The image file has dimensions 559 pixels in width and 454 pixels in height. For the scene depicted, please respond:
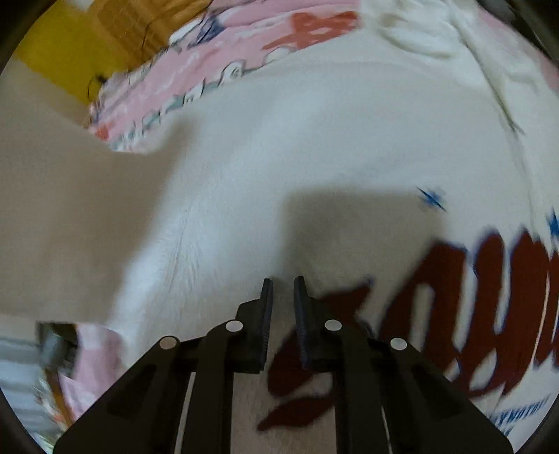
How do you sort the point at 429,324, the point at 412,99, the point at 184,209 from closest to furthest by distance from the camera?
the point at 429,324, the point at 412,99, the point at 184,209

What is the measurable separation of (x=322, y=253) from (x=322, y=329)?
0.126 feet

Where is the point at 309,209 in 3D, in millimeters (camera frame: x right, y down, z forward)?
(14, -12, 109)

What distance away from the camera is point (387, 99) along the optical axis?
0.109 meters

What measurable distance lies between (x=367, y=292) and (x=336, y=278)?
0.051 ft

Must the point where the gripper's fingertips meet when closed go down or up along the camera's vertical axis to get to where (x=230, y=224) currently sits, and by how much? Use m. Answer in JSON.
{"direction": "up", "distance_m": 0.041}

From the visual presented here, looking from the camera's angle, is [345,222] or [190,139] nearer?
[345,222]

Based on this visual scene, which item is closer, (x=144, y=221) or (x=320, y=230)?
(x=320, y=230)

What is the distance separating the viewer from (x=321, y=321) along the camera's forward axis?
0.076 metres

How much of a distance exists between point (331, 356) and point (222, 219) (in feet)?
0.320

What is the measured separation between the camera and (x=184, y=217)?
5.54 inches

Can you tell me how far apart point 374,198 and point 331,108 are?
0.212ft

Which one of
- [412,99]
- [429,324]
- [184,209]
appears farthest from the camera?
[184,209]

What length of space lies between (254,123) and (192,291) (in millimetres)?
119

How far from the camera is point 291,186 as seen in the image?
0.117 m

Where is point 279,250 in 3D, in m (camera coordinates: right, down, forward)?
(-0.001, 0.010, 0.109)

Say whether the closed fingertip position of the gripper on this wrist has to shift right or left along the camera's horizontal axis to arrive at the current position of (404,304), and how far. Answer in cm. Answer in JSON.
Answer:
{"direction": "right", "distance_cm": 5.4}

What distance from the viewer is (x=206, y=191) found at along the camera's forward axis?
0.139 meters

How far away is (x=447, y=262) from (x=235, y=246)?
0.369 feet

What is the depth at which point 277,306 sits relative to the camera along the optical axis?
101mm

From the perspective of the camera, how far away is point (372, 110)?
0.371 feet

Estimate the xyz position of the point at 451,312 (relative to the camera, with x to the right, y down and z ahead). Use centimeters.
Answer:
(8.3, 3.9, 7.6)

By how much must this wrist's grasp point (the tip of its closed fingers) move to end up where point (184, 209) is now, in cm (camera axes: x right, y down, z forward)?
(-7.0, -5.2, 1.4)

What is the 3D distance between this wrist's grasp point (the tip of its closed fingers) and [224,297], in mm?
36

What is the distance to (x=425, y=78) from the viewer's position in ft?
0.305

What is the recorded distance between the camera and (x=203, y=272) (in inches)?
4.83

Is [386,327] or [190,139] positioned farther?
[190,139]
